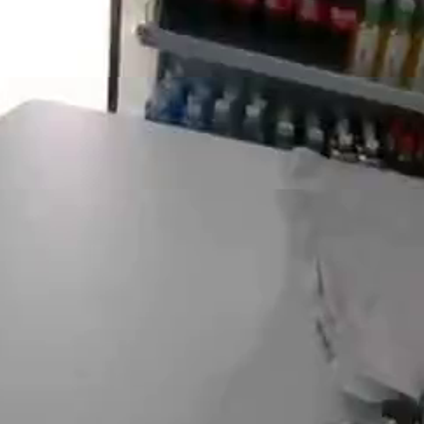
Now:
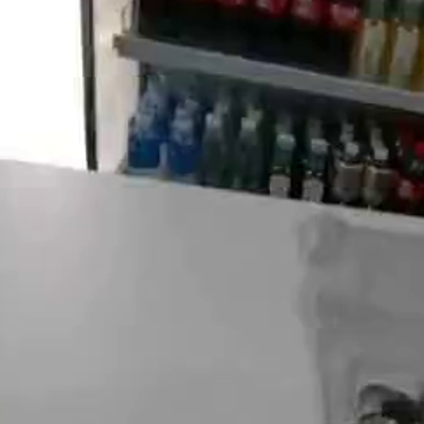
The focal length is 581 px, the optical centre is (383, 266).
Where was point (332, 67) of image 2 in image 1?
[331, 64]
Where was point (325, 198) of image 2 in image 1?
hidden
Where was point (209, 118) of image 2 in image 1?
[218, 104]
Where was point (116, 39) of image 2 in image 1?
[140, 29]
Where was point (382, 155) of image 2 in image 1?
[373, 146]
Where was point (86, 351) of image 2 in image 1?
[113, 220]
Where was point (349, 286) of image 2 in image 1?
[312, 206]
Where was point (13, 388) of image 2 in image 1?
[62, 233]
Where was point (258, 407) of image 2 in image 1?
[232, 263]
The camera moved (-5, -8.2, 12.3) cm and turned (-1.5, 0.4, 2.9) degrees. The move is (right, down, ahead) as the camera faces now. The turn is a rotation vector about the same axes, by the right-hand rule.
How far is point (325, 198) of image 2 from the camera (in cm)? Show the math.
In image 1: hidden, so can't triangulate
Estimated depth ≈ 132.8 cm
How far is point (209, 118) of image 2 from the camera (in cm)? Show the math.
In image 1: (218, 104)
Lens distortion: small
With the camera's turn undone = (218, 104) rotated by (1.5, -0.4, -2.9) degrees = (204, 96)
Parallax in y = 96 - 118 = -22 px
Pixels from centre = 96 - 266 = -170 px
Depth = (focal length · move down - pixels from centre · move ahead) / parallax = (581 · (-8.2) - (-170) · 12.3) / (-22) = (-4764.2 - (-2091)) / (-22) = -2673.2 / (-22) = 121.5 cm
